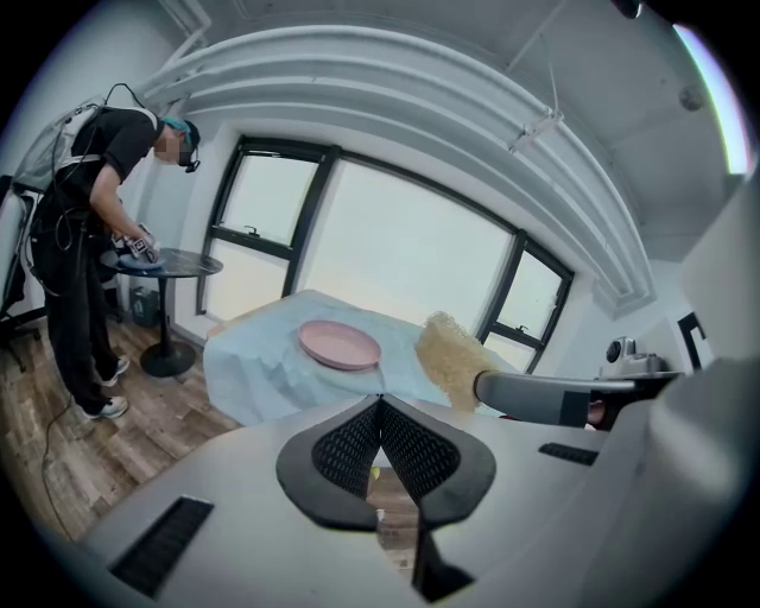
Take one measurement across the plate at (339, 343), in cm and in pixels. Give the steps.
Actual size ≈ 24.1 cm
Edge pixels: (299, 333), (378, 360)
Apparent size = √((378 - 299)² + (360 - 333)²) = 83 px
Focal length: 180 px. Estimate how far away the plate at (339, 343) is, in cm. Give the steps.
Depth = focal length × actual size / apparent size = 180 × 24.1 / 83 = 52.3 cm
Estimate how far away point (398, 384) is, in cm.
43.2
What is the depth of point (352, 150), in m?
1.079
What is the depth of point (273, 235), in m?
1.265
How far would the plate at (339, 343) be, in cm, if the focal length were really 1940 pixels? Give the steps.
Depth = focal length × actual size / apparent size = 1940 × 24.1 / 83 = 563.3 cm
